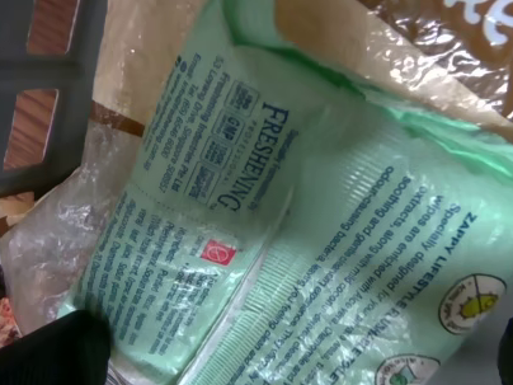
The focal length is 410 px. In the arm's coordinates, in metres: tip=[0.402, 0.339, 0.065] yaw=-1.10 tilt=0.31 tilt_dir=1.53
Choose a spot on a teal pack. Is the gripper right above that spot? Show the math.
Teal pack: at (314, 193)
Going straight down, the gripper lands at: (295, 335)
Gap right in the image ≈ 0.008 m
Gap up in the image ≈ 0.040 m
Image right, in the arm's axes = (cos(yaw), sin(yaw)) = (cos(-1.10), sin(-1.10)) = (0.454, -0.891)
Image up, in the arm's axes = (-sin(yaw), cos(yaw)) = (0.891, 0.454)
Move = gap right * image right + gap up * image up = 0.008 * (0.454, -0.891) + 0.040 * (0.891, 0.454) = (0.039, 0.011) m
New position = tip + move = (0.402, 0.339) + (0.039, 0.011) = (0.441, 0.350) m
Length of the move = sqrt(0.039^2 + 0.011^2) = 0.041 m
Lined up (within 0.02 m)? 0.041 >= 0.02, so no
